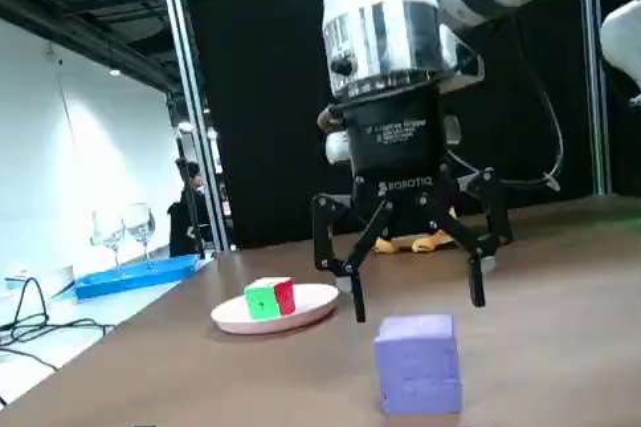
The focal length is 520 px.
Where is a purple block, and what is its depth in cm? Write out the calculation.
Position in the image: (415, 346)
Endpoints: (414, 317), (421, 413)
Apparent span = sqrt((421 - 414)^2 + (413 - 317)^2) = 96 px
True span ≈ 7.5 cm
Depth = focal length * true span / apparent span = 520 * 7.5 / 96 = 40.6 cm
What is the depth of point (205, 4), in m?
1.424
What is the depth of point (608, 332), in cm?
49.5
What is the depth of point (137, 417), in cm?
47.0
